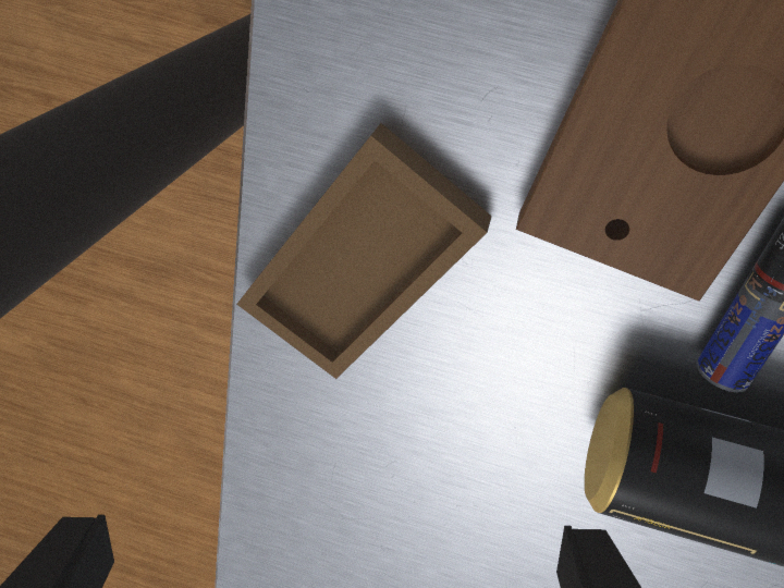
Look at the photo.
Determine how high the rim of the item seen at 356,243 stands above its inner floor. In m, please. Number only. 0.008
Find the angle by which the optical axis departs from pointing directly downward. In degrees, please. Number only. 35
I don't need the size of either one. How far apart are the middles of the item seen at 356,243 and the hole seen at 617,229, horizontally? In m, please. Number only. 0.107
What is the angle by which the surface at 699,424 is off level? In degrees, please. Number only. 87
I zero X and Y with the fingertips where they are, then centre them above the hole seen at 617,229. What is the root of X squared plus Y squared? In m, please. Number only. 0.059
